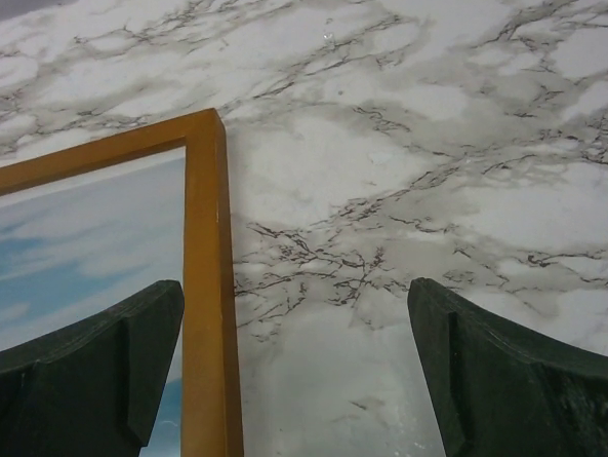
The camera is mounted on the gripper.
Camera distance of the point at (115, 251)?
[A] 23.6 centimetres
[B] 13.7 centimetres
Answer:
[A]
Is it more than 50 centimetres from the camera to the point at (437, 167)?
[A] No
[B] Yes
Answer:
[A]
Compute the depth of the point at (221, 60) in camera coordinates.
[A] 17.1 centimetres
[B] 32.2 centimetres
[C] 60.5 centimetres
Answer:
[B]
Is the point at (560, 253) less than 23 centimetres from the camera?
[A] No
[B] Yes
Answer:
[B]
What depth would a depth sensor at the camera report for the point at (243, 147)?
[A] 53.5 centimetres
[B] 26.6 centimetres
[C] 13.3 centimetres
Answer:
[B]
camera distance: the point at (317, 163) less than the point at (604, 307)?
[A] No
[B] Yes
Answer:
[A]
